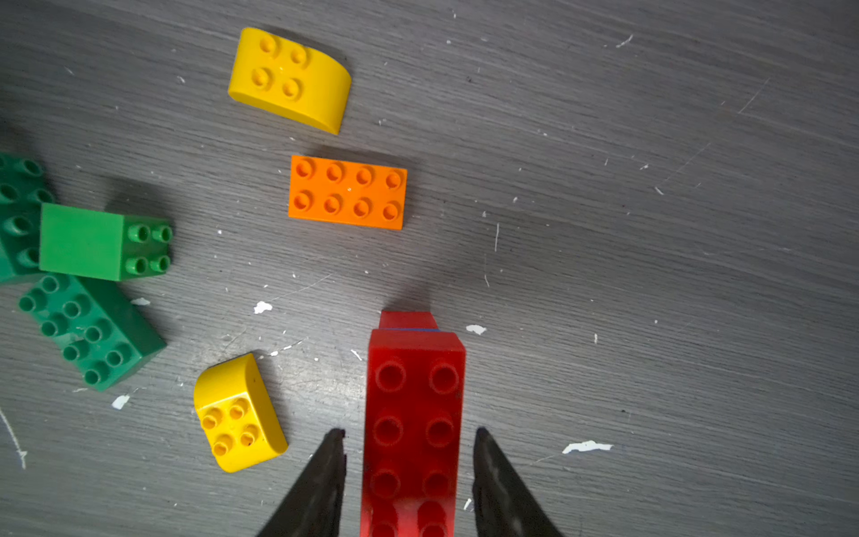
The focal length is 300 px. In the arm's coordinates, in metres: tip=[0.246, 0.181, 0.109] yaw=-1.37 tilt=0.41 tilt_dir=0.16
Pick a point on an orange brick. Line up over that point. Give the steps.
Orange brick: pixel (344, 193)
Spot straight below the gripper: (415, 442)
Offset right in the picture ~ -0.038 m
Offset up in the picture ~ 0.085 m
Picture right, in the arm's axes = (cos(yaw), sin(yaw)) = (cos(-1.37), sin(-1.37)) = (0.199, -0.980)
Picture up, in the arm's axes = (-sin(yaw), cos(yaw)) = (0.980, 0.199)
Move = offset right * picture right + offset up * picture up = -0.038 * (0.199, -0.980) + 0.085 * (0.980, 0.199) = (0.076, 0.054) m
Goal = tip + move = (0.246, 0.181) + (0.076, 0.054) = (0.322, 0.235) m
Length of the move = sqrt(0.076**2 + 0.054**2) = 0.093 m
Already lined up (within 0.02 m)? 0.093 >= 0.02, so no
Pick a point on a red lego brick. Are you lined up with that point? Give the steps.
Red lego brick: pixel (416, 362)
Spot straight below the gripper: (415, 442)
Offset right in the picture ~ -0.001 m
Offset up in the picture ~ 0.026 m
Picture right, in the arm's axes = (cos(yaw), sin(yaw)) = (cos(-1.37), sin(-1.37)) = (0.199, -0.980)
Picture up, in the arm's axes = (-sin(yaw), cos(yaw)) = (0.980, 0.199)
Move = offset right * picture right + offset up * picture up = -0.001 * (0.199, -0.980) + 0.026 * (0.980, 0.199) = (0.025, 0.006) m
Goal = tip + move = (0.246, 0.181) + (0.025, 0.006) = (0.271, 0.187) m
Length of the move = sqrt(0.025**2 + 0.006**2) = 0.026 m
Lined up (within 0.02 m)? 0.026 >= 0.02, so no
